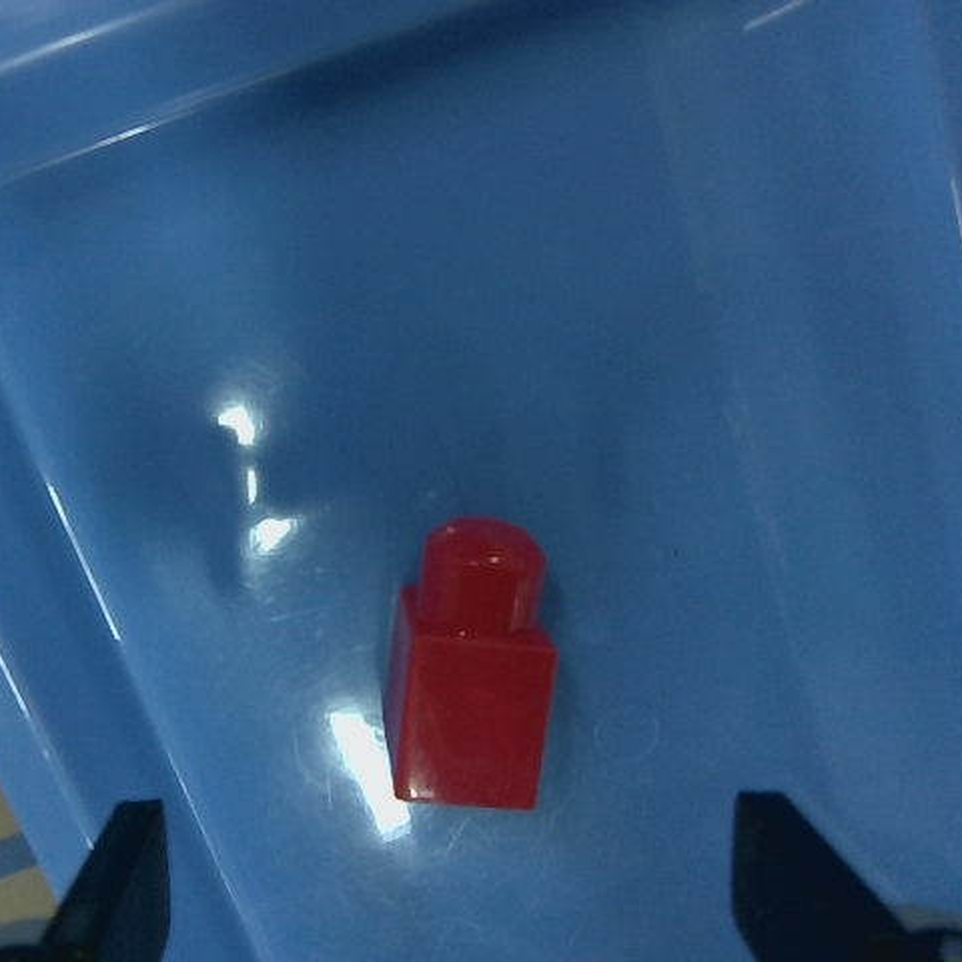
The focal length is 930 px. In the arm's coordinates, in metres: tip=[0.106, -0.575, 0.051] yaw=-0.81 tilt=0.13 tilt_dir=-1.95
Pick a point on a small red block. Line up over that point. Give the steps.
Small red block: pixel (475, 666)
Going straight down, the gripper lands at: (425, 739)
Offset right in the image: about 0.010 m
Offset up in the image: about 0.015 m
Image right, in the arm's axes = (cos(yaw), sin(yaw)) = (cos(-0.81), sin(-0.81)) = (0.689, -0.724)
Image up, in the arm's axes = (-sin(yaw), cos(yaw)) = (0.724, 0.689)
Move = offset right * image right + offset up * image up = 0.010 * (0.689, -0.724) + 0.015 * (0.724, 0.689) = (0.018, 0.003) m
Goal = tip + move = (0.106, -0.575) + (0.018, 0.003) = (0.124, -0.572) m
Length of the move = sqrt(0.018^2 + 0.003^2) = 0.018 m
Already lined up (within 0.02 m)? 0.018 < 0.02, so yes
